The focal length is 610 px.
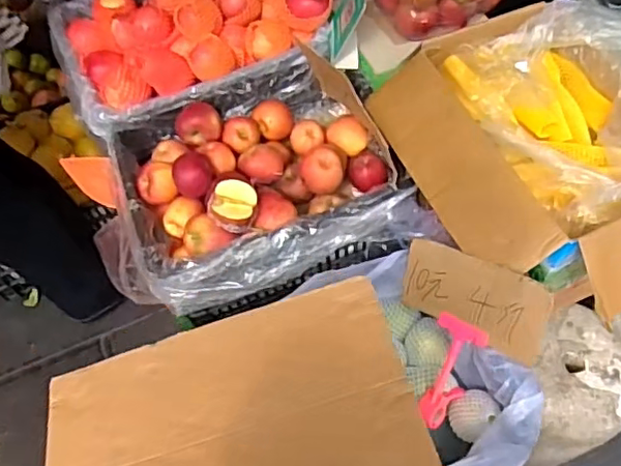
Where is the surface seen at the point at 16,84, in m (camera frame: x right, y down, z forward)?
(-0.834, -0.423, 1.800)

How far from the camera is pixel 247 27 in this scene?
1.24 metres

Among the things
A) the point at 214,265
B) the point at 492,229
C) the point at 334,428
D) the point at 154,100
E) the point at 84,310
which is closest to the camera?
the point at 334,428

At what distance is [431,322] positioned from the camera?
40.20 inches

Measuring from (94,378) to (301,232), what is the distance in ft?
1.29

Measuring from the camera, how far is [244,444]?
0.70 m

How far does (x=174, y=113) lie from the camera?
1.21 meters

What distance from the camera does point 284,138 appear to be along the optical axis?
1229 millimetres

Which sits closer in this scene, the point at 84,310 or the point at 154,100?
the point at 154,100

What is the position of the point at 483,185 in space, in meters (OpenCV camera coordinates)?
(0.269, -0.073, 0.924)

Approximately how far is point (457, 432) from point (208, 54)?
2.729 feet

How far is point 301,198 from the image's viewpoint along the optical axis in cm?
117.1

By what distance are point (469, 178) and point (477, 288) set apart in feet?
0.57

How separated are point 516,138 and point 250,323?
51.8 centimetres

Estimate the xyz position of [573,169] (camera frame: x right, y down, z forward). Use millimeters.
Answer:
(411, -100, 919)

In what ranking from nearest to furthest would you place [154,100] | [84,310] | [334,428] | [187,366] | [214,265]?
[334,428], [187,366], [214,265], [154,100], [84,310]

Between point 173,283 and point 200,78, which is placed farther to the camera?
point 200,78

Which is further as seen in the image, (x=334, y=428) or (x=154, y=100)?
(x=154, y=100)

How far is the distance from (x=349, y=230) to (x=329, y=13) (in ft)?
1.59

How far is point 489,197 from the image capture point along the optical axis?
0.92m

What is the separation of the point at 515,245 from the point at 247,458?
1.574 feet

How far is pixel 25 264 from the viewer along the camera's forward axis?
1575mm

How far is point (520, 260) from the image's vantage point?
34.32 inches
